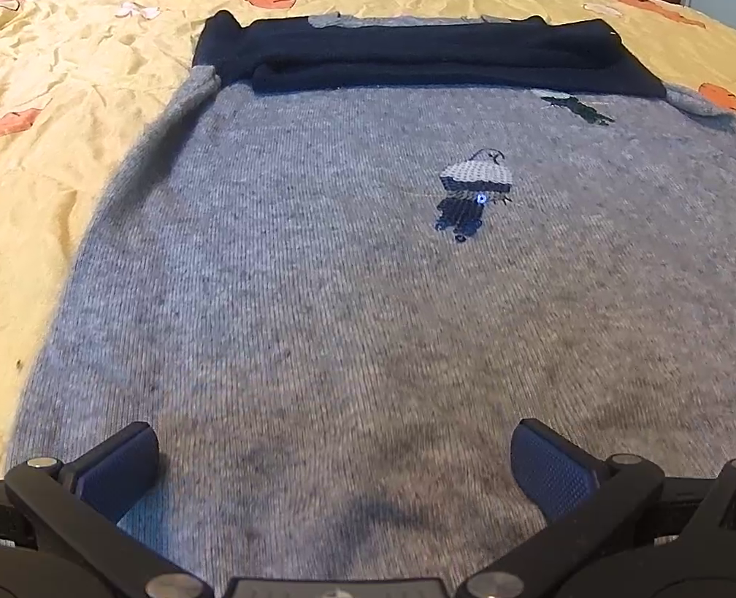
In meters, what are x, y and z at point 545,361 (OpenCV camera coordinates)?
(0.058, 0.020, 0.170)

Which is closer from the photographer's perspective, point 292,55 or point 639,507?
point 639,507

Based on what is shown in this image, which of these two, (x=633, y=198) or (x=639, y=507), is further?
(x=633, y=198)

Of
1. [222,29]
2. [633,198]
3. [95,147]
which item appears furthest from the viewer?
[222,29]

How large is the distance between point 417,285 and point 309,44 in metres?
0.250

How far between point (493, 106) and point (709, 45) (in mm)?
461

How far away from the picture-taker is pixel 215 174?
256 millimetres

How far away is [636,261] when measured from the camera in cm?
20.9

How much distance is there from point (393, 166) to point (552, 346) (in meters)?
0.129

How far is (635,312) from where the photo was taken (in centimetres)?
18.6

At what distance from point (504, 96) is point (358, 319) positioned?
0.760ft

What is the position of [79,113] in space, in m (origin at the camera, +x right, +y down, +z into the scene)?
(-0.195, -0.127, 0.319)

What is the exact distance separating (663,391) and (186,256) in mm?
183

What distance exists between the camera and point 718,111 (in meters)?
0.326

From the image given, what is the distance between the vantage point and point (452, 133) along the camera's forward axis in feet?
0.955

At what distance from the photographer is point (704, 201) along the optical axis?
0.819ft

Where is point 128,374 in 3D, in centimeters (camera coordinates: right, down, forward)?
(-7.7, 2.5, 16.2)

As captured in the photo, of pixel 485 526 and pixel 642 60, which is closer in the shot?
pixel 485 526

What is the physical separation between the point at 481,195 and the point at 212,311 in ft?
0.432

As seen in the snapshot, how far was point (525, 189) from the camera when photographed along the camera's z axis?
9.74 inches

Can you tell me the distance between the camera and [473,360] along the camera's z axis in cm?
17.1

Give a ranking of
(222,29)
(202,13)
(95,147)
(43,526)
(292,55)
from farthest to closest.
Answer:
(202,13), (222,29), (292,55), (95,147), (43,526)

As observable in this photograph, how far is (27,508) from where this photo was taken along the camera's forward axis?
71 mm
